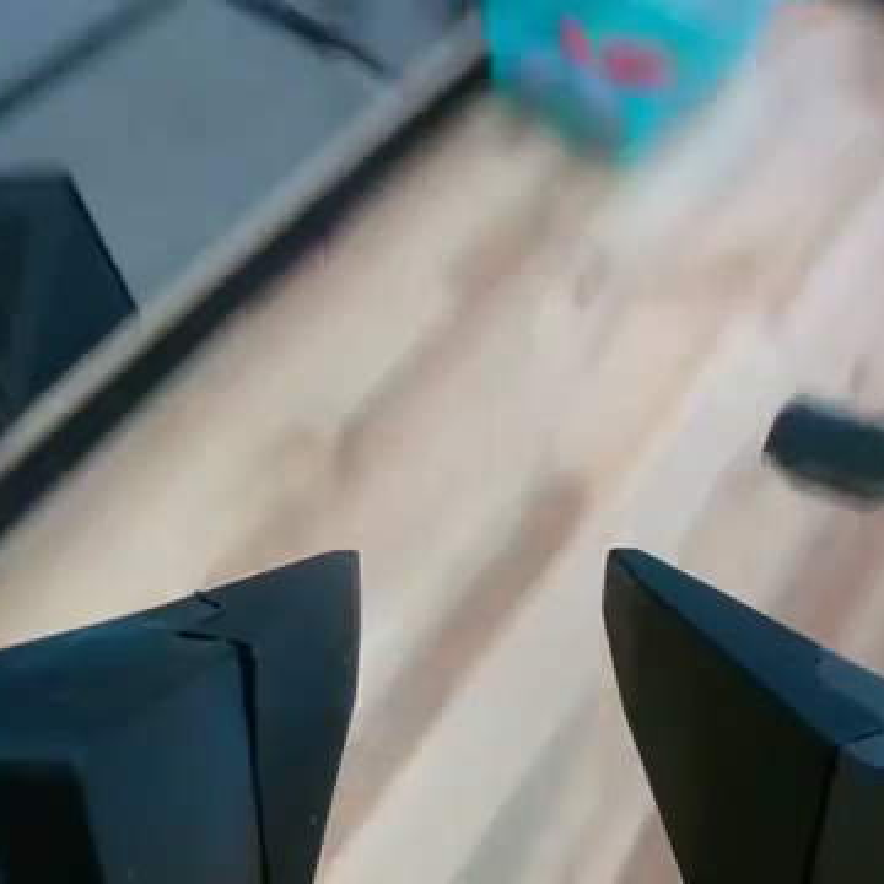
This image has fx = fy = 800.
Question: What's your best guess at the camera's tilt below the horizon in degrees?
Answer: 62

